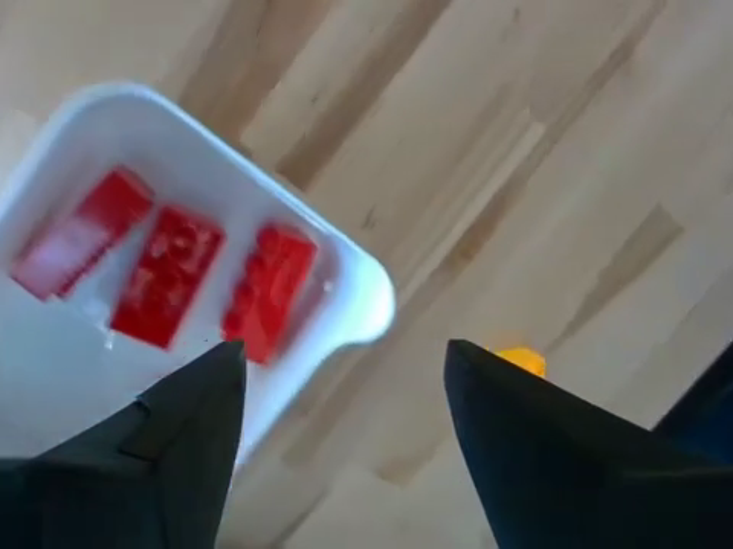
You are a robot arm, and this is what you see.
Input: Looking at the gripper, is the red block at (185, 243) off to its left or its right?
A. left B. right
Output: A. left
Input: Along the direction of approach, how far does the red block at (185, 243) lie ahead of the tips?
A. 13 cm B. 19 cm
Output: A. 13 cm
